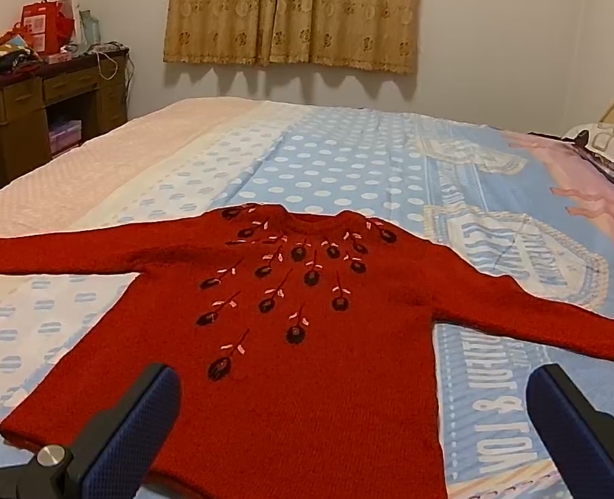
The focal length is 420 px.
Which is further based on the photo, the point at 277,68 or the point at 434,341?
the point at 277,68

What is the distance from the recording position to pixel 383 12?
6.670 feet

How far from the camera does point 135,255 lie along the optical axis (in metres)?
0.555

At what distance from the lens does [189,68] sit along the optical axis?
2443mm

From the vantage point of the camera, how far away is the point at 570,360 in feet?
1.239

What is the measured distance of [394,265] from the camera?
55.4 centimetres

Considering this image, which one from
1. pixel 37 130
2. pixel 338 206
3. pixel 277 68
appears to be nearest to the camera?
pixel 338 206

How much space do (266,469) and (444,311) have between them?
11.19 inches

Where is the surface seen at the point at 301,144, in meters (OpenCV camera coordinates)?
(-0.018, -0.272, 1.065)

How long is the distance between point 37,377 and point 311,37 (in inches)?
89.48

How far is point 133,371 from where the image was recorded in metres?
0.362

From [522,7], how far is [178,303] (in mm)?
2407

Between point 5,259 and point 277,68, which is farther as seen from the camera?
point 277,68

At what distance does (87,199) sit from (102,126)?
1945mm

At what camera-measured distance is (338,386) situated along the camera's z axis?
35.7 centimetres

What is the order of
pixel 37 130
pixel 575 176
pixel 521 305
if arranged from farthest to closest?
pixel 37 130, pixel 575 176, pixel 521 305

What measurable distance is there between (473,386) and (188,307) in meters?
0.318

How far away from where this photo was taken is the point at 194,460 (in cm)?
27.0

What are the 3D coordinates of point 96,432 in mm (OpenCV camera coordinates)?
(-48, 41, 79)

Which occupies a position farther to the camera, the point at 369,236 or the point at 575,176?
the point at 575,176

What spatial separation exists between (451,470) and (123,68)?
2862mm

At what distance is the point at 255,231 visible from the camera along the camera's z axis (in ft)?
2.091

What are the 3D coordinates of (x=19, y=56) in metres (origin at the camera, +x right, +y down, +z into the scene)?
(-1.440, -0.926, 1.532)
